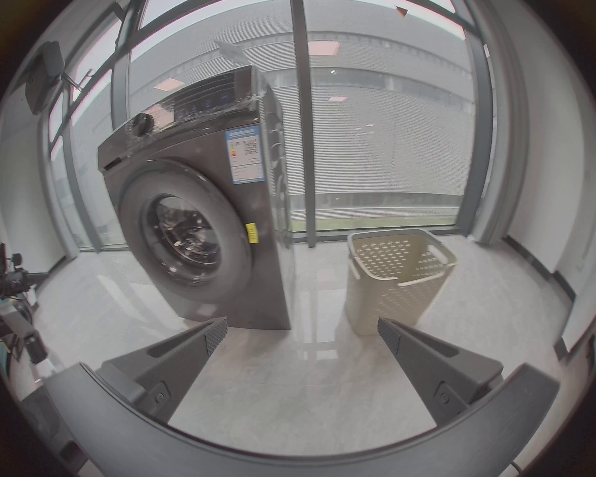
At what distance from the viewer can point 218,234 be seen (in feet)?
1.27

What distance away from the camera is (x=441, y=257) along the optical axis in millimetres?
489

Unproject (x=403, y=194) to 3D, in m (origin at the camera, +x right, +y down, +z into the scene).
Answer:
(0.775, -0.330, 1.057)

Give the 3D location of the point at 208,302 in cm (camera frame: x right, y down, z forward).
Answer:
(-34.1, 24.0, 53.3)

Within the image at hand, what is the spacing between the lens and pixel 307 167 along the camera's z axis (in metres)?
0.90

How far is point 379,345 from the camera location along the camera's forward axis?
52.6 centimetres

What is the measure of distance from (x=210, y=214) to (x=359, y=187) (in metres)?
0.97

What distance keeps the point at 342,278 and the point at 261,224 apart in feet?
2.16

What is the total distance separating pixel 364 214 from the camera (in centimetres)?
115.3

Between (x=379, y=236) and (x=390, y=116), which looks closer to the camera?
(x=379, y=236)

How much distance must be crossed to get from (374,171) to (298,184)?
519 millimetres

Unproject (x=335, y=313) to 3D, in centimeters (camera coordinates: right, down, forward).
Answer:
(16.6, 34.1, 68.7)

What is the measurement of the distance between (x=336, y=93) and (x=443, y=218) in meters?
1.36

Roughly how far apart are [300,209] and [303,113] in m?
0.59

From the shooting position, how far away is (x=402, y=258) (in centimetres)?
66.6

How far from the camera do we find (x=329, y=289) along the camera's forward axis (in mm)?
812

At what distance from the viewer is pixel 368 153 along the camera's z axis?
0.91m

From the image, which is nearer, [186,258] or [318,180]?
[186,258]

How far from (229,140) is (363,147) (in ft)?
2.97

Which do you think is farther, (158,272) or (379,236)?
(379,236)

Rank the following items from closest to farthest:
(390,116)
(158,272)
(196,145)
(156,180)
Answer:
(196,145)
(156,180)
(158,272)
(390,116)

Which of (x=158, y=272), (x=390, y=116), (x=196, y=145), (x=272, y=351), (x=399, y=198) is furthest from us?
(x=399, y=198)

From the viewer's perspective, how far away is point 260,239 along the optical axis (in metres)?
0.39
